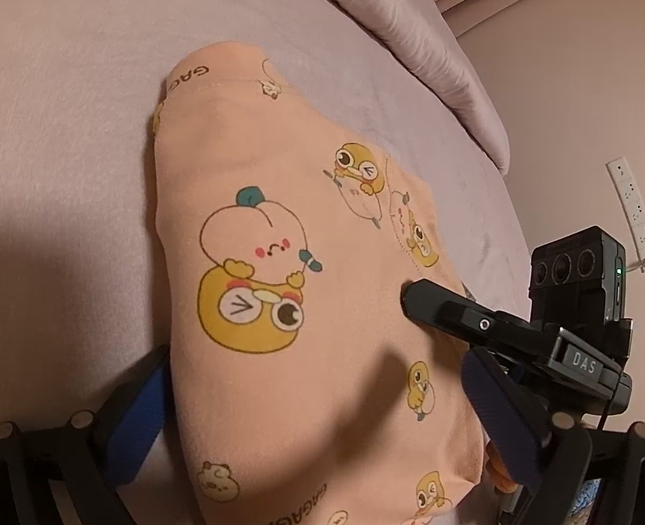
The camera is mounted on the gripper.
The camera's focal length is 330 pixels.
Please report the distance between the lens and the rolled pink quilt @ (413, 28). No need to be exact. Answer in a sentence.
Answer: The picture puts the rolled pink quilt @ (413, 28) at a depth of 0.36 metres.
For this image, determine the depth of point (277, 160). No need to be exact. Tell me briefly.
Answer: From the lens, point (277, 160) is about 0.12 metres away.
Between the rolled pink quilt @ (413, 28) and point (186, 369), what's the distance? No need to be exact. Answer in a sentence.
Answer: The actual distance between the rolled pink quilt @ (413, 28) and point (186, 369) is close to 0.48 metres.
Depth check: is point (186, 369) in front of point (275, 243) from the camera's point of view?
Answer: Yes.
